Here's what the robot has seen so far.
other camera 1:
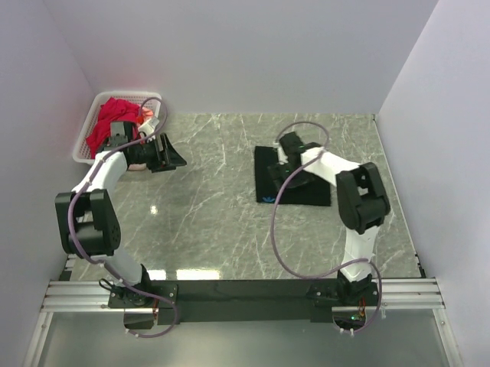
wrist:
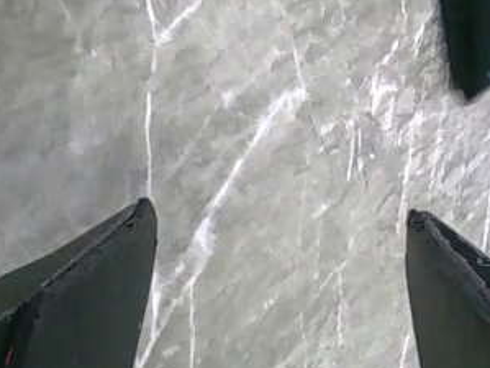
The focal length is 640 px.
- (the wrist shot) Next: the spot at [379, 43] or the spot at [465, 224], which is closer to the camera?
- The spot at [379, 43]
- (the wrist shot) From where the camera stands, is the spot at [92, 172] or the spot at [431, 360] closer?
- The spot at [431, 360]
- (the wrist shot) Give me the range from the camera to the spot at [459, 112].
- 42.2 cm
